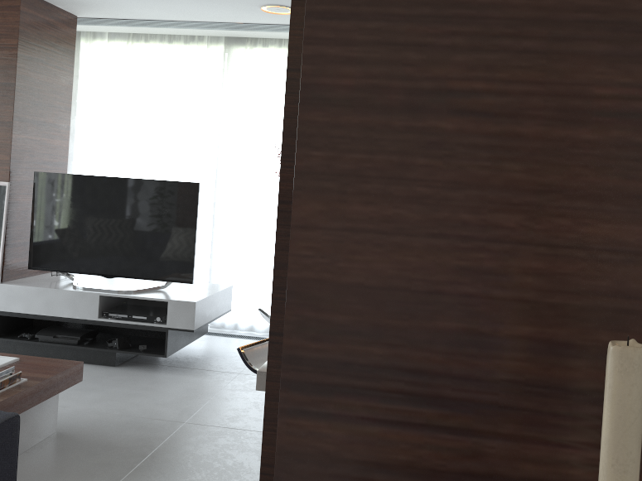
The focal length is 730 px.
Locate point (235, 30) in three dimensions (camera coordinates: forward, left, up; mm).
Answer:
(5882, 698, 1719)

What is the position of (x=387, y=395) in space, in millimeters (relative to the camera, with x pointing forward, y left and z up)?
(495, -44, -102)

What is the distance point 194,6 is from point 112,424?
2914 millimetres

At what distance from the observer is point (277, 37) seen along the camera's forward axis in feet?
20.0

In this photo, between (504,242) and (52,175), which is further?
(52,175)

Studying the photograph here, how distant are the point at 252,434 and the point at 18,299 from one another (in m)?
2.15

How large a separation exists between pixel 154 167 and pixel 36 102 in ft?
4.48

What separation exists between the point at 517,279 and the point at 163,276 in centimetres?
482

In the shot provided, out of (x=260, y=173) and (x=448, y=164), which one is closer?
(x=448, y=164)

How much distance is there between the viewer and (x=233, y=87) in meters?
6.32

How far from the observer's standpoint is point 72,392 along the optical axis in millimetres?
4468

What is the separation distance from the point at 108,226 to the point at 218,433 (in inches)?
75.8

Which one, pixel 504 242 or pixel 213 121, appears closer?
pixel 504 242

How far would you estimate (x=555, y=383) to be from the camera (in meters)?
0.48

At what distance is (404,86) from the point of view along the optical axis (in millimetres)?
479

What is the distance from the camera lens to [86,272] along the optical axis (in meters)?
5.22

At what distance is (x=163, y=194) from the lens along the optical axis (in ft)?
16.7

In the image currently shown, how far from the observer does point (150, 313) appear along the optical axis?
16.5 ft

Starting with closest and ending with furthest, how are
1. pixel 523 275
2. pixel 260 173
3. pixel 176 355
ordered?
pixel 523 275 → pixel 176 355 → pixel 260 173

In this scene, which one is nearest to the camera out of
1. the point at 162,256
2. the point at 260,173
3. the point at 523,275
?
the point at 523,275

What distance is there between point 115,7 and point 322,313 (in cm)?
543

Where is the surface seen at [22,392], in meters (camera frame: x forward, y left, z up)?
(3.31, 1.32, -0.67)

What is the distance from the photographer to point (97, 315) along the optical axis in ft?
16.4
